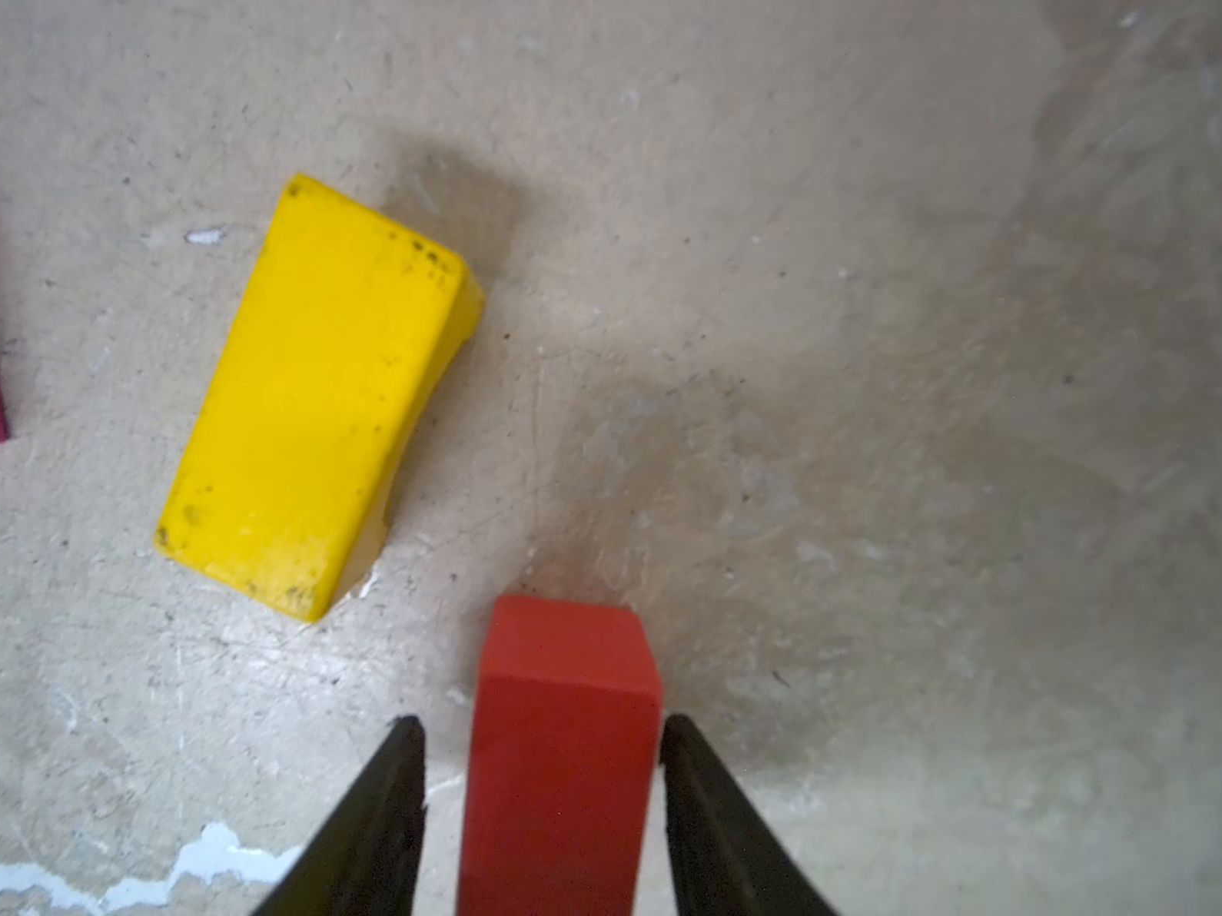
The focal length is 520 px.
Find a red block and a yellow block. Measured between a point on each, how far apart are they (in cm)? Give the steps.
Red block: at (566, 721), depth ≈ 8.2 cm
Yellow block: at (361, 306), depth ≈ 7.6 cm
Gap across the image ≈ 6.7 cm
Depth gap = 8.2 − 7.6 = 0.6 cm
Distance = √(gap across the image² + depth gap²) = √(6.7² + 0.6²) = 6.7 cm
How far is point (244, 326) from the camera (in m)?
0.08
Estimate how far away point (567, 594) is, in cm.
11.0
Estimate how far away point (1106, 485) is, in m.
0.11
